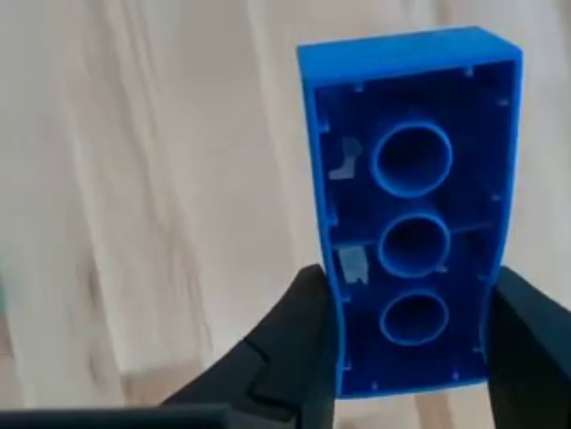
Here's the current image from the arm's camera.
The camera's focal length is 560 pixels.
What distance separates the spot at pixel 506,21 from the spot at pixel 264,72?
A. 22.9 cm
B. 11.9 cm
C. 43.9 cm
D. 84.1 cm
B
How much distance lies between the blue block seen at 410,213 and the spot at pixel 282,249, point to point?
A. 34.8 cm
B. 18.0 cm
B
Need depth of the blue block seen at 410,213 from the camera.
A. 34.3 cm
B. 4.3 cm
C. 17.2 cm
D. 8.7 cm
D
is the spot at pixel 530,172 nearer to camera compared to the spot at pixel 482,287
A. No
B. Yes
A
